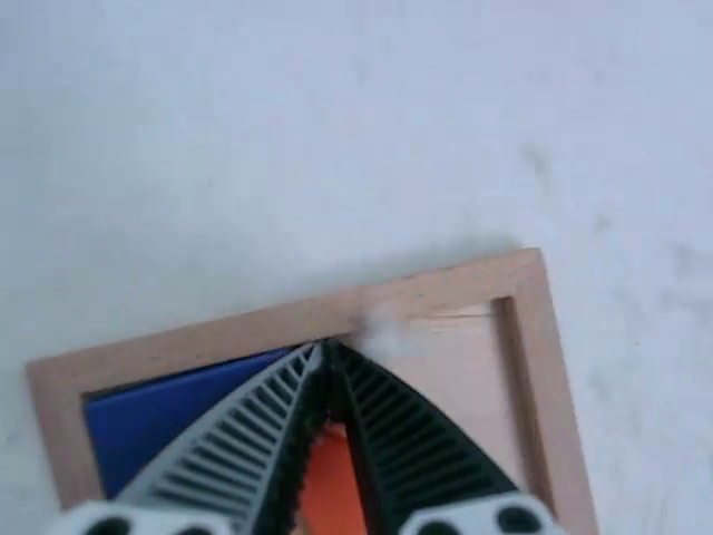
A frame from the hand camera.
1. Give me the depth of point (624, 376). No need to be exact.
13 centimeters
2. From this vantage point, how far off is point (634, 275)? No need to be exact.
13 centimeters
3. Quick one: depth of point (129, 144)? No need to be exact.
12 centimeters
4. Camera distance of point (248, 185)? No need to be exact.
12 centimeters
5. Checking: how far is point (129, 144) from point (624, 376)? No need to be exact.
14 centimeters
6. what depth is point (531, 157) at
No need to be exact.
13 centimeters
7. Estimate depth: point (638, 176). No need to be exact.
13 centimeters
